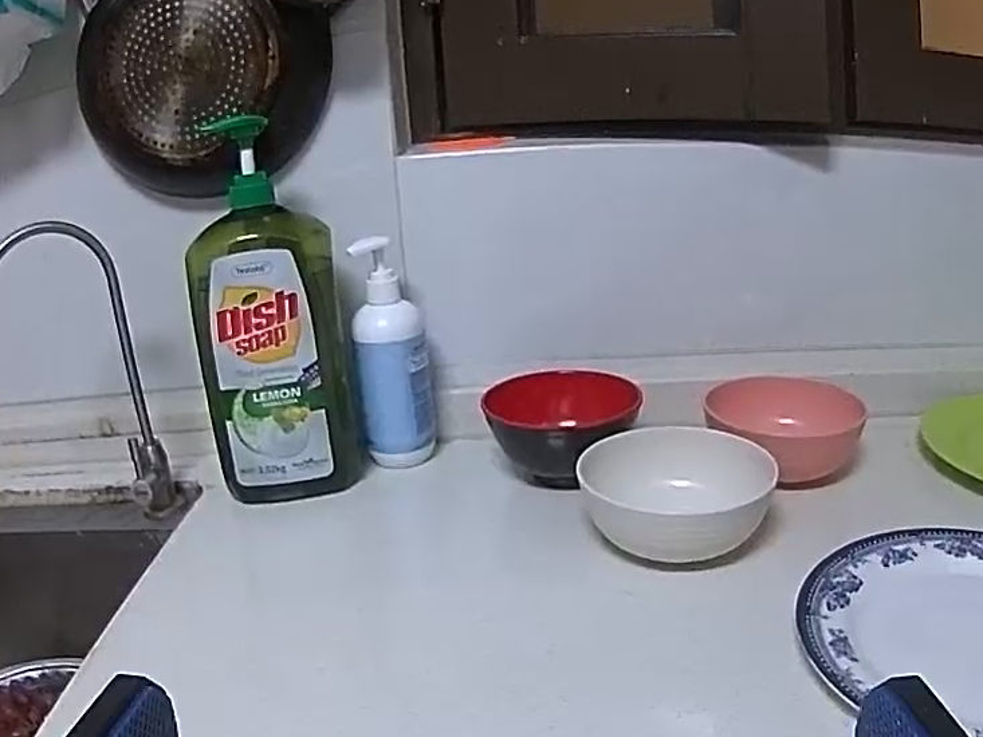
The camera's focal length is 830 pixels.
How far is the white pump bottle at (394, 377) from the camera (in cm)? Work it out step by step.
Real size ≈ 18.3 cm
Opposite edges: (377, 238), (405, 465)
Size in the image = √((405 − 377)² + (465 − 238)²) = 229 px
Distance from the camera = focal length × real size ÷ size in the image = 830 × 18.3 ÷ 229 = 66.3 cm
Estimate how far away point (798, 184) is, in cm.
64.5
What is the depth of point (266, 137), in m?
0.602
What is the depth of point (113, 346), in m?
0.696
